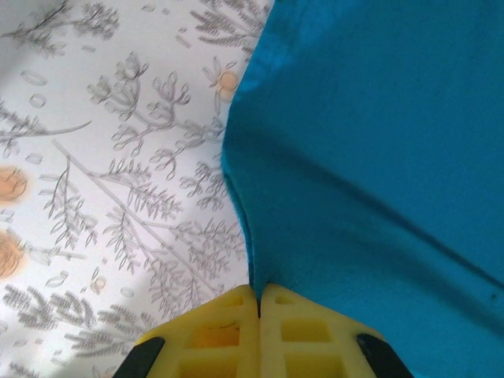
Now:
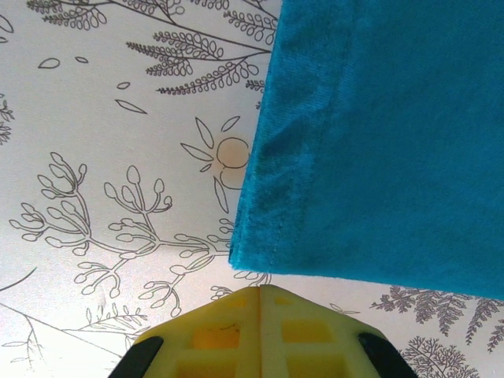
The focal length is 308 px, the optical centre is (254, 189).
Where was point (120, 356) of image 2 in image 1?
[121, 205]
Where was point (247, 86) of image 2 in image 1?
[242, 49]
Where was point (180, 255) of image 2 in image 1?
[185, 135]
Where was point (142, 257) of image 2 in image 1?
[160, 132]
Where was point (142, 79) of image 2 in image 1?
[192, 30]
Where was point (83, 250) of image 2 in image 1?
[126, 118]
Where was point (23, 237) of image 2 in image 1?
[91, 100]
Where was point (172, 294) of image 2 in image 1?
[171, 162]
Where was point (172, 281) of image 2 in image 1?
[174, 152]
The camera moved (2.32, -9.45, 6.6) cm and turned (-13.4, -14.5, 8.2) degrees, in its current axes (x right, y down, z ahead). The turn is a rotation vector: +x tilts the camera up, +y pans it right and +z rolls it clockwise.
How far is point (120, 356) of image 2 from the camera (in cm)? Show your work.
Match in image 1: (121, 205)
Lens distortion: small
With the camera's turn undone = (121, 205) rotated by (13.4, 14.5, -8.2) degrees = (204, 146)
Disparity in y = 146 - 356 = -210 px
Pixels from centre = 146 - 189 = -43 px
Depth = (focal length · move down - pixels from centre · move ahead) / disparity = (308 · (-9.45) - (-43) · 6.6) / (-210) = (-2910.6 - (-283.8)) / (-210) = -2626.8 / (-210) = 12.5 cm
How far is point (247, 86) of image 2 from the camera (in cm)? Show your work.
Match in image 1: (242, 49)
Lens distortion: small
With the camera's turn undone = (242, 49) rotated by (13.4, 14.5, -8.2) degrees = (296, -56)
Disparity in y = -56 - 86 = -142 px
Pixels from centre = -56 - 189 = -245 px
Depth = (focal length · move down - pixels from centre · move ahead) / disparity = (308 · (-9.45) - (-245) · 6.6) / (-142) = (-2910.6 - (-1617)) / (-142) = -1293.6 / (-142) = 9.1 cm
